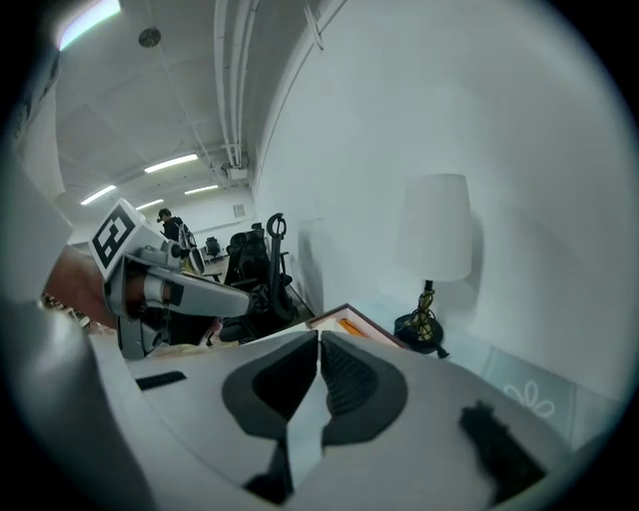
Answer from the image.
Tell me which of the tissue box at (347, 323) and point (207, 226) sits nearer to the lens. The tissue box at (347, 323)
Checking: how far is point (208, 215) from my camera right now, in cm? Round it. Around 423 cm
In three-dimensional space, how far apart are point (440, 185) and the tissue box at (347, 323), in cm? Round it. Around 34 cm
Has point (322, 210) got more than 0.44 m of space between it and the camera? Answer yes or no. Yes
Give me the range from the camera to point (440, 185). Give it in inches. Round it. Around 7 in
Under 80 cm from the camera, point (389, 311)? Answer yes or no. Yes
